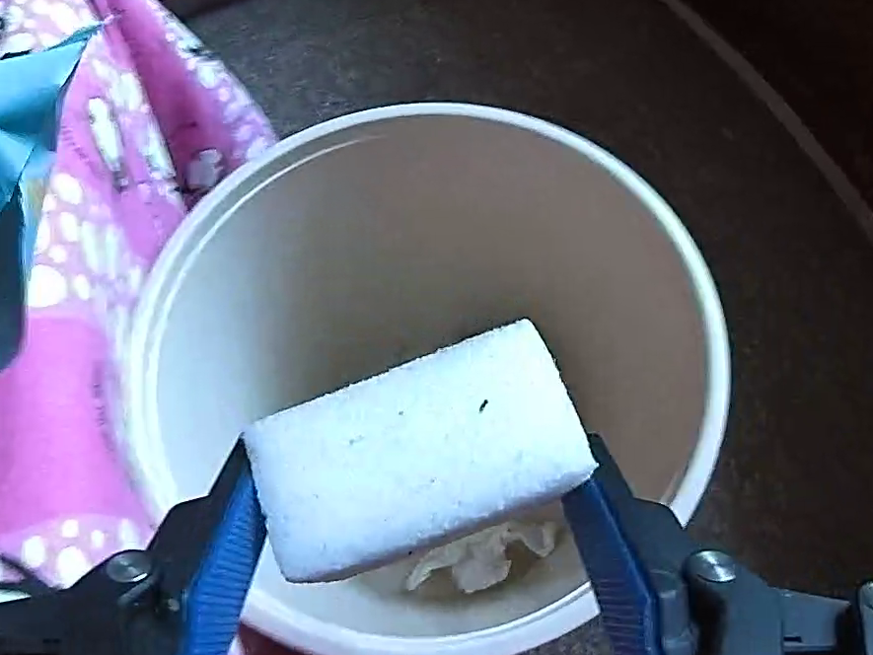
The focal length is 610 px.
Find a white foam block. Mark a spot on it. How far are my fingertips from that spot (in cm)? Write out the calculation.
Where the fingertips would meet: at (418, 462), depth: about 12.9 cm
White foam block: at (462, 438), depth: about 10.4 cm
Ahead = object depth - fingertip depth = 10.4 - 12.9 = -2.5 cm
Right of the fingertips: about 0.7 cm
Down from the fingertips: about -1.1 cm
Total distance = sqrt(ahead^2 + right^2 + down^2) = sqrt((-2.5)^2 + 0.7^2 + (-1.1)^2) = 2.8 cm
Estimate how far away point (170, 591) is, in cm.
7.2
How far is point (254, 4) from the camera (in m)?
1.163
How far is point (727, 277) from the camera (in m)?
0.749
